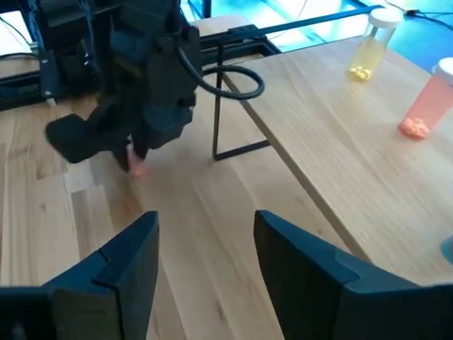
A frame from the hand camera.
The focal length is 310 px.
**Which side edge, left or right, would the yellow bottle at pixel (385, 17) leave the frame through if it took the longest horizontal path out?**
left

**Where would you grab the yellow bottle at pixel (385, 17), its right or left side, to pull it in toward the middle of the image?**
left

